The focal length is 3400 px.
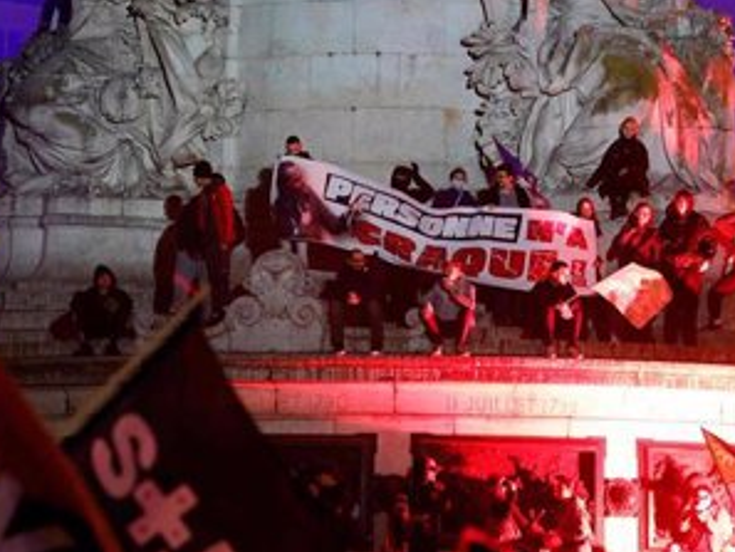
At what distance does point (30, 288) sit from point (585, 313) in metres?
6.74

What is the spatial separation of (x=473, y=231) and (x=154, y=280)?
4.24m

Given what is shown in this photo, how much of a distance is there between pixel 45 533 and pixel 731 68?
2812 cm

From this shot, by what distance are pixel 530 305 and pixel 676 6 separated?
5692mm

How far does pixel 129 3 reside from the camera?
136 ft

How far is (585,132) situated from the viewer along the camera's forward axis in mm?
40301

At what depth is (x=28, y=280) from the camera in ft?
133

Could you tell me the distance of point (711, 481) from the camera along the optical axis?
121 ft

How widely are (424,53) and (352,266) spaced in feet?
15.7

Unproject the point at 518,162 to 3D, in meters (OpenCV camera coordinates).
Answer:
(1.78, -1.34, 40.09)

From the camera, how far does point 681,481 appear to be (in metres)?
36.7

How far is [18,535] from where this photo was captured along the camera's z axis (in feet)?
47.7

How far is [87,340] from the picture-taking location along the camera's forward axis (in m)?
37.2

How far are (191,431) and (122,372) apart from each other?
408 millimetres

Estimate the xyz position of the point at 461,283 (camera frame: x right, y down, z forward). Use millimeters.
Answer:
(1022, 81, 36934)

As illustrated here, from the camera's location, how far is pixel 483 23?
41387mm

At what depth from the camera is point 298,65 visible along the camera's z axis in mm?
41760

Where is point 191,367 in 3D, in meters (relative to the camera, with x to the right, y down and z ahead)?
(-0.78, 0.41, 15.11)
